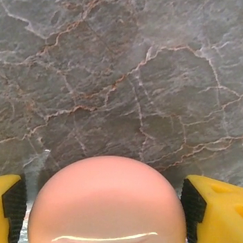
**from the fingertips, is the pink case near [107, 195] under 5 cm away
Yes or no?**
yes

